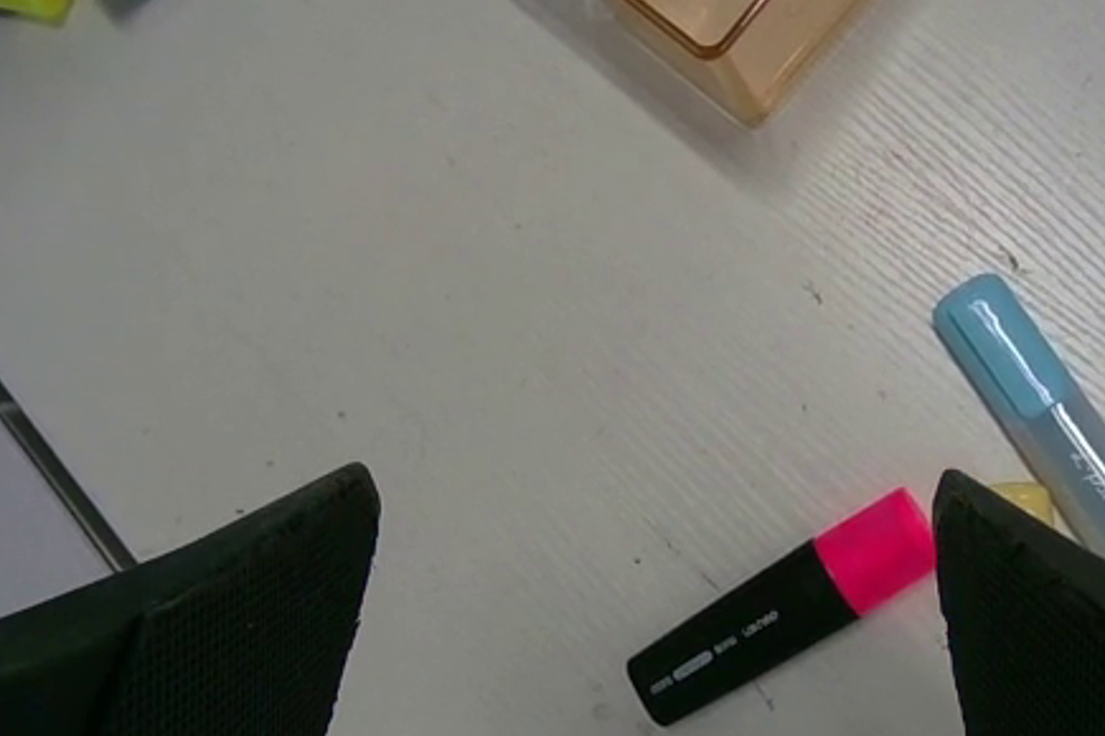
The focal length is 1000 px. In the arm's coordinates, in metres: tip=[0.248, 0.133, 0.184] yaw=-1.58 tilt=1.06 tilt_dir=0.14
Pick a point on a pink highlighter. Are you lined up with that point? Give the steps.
Pink highlighter: at (842, 574)
Going straight down, the gripper lands at: (817, 515)
Gap right in the image ≈ 0.010 m
Gap up in the image ≈ -0.017 m
Image right, in the arm's axes = (cos(yaw), sin(yaw)) = (cos(-1.58), sin(-1.58)) = (-0.009, -1.000)
Image up, in the arm's axes = (-sin(yaw), cos(yaw)) = (1.000, -0.009)
Move = gap right × image right + gap up × image up = 0.010 × (-0.009, -1.000) + (-0.017) × (1.000, -0.009) = (-0.017, -0.010) m
Goal = tip + move = (0.248, 0.133) + (-0.017, -0.010) = (0.231, 0.123) m
Distance to move = √((-0.017)² + (-0.010)²) = 0.01972 m
Lined up (within 0.02 m)? 0.01972 < 0.02, so yes
